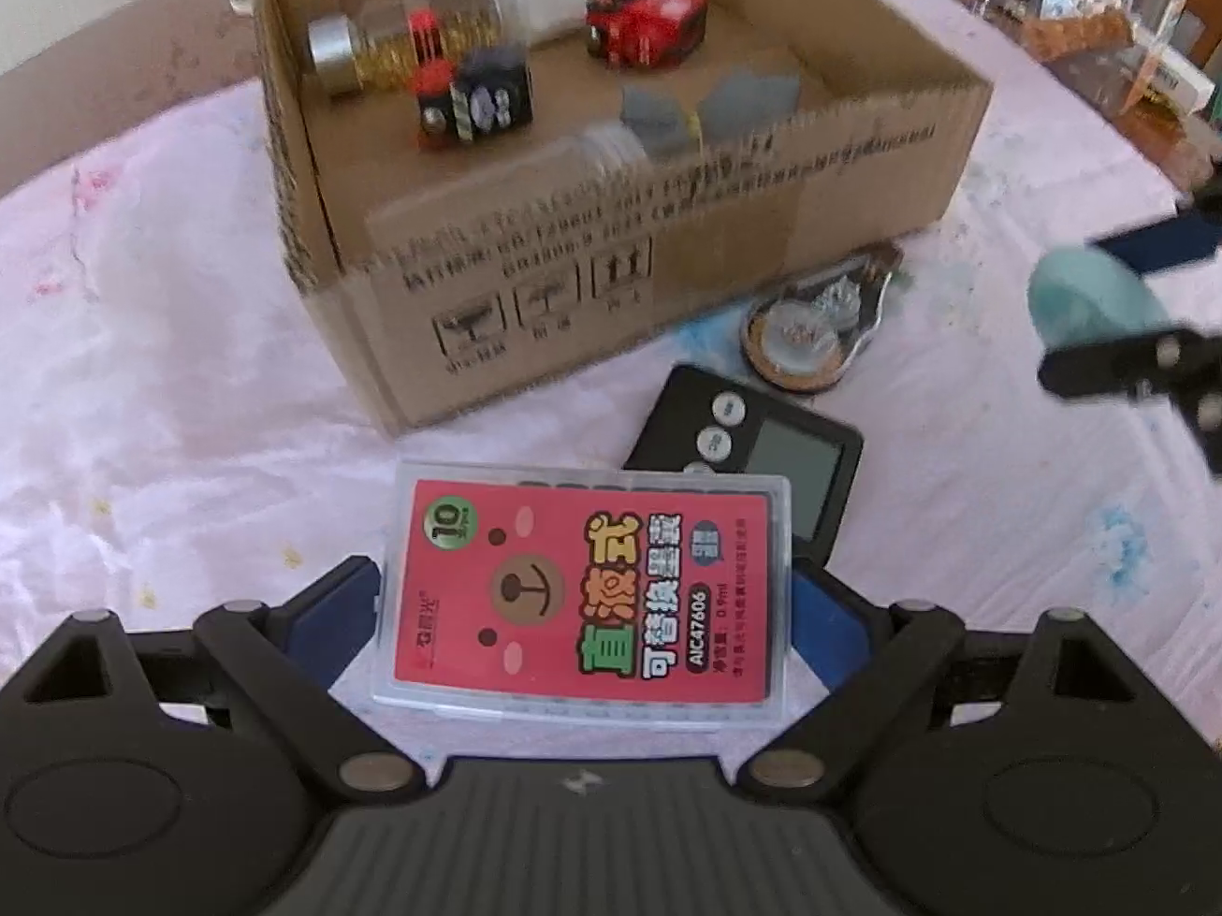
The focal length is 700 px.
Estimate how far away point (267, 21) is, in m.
0.260
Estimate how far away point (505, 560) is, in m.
0.140
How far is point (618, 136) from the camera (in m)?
0.207
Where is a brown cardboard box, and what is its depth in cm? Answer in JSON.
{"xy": [420, 260], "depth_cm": 16.5}
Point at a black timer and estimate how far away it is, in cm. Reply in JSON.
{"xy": [711, 425], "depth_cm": 21.6}
